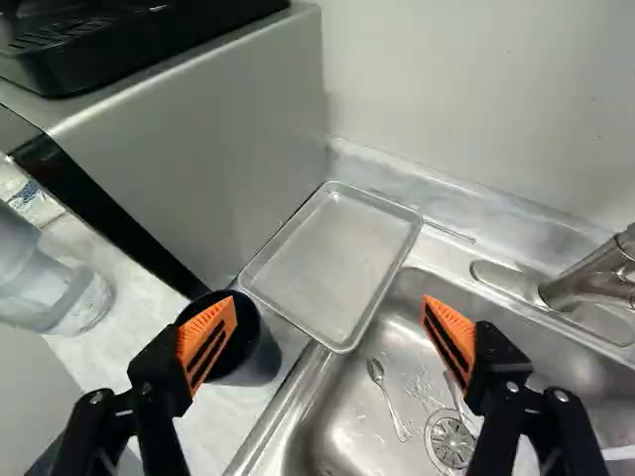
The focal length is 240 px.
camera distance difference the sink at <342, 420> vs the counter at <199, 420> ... 0.154 m
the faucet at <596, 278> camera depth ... 0.302 m
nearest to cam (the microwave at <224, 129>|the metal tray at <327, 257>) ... the microwave
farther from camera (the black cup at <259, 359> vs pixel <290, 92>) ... pixel <290, 92>
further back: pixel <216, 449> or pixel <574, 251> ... pixel <574, 251>
